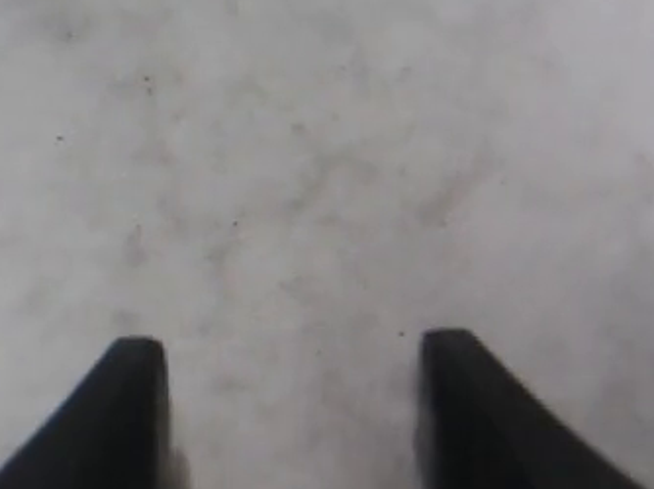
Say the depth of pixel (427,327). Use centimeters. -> In this image, the depth of pixel (427,327) is roughly 24.9 centimeters.
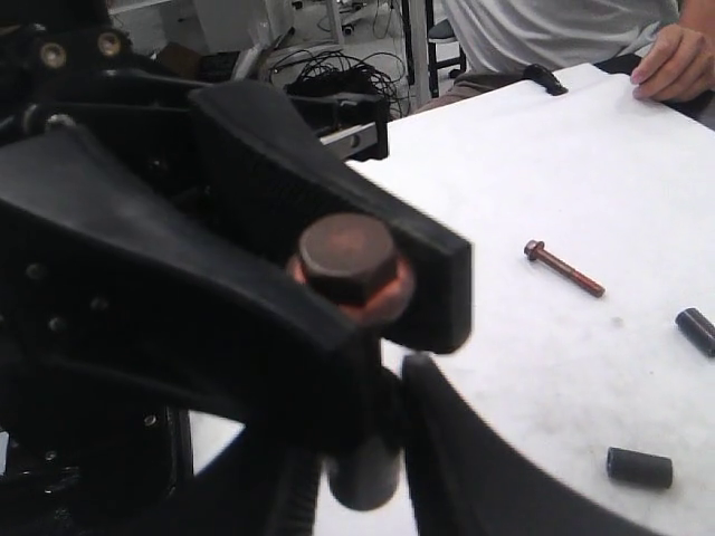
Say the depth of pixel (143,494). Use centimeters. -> In this image, the depth of pixel (143,494) is roughly 37.1 centimeters.
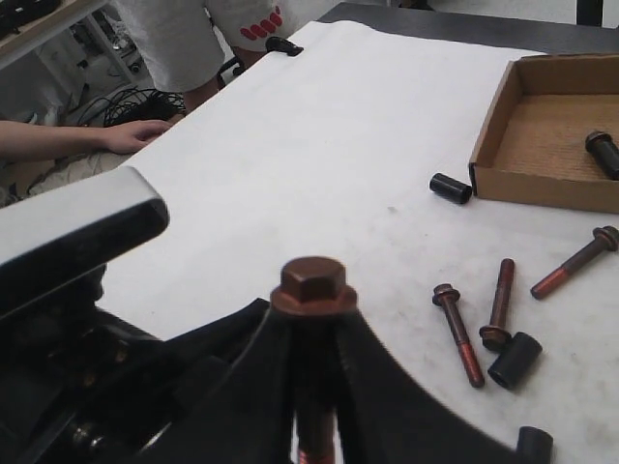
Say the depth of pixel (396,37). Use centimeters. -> In this image, the depth of pixel (396,37) is roughly 66.4 centimeters.
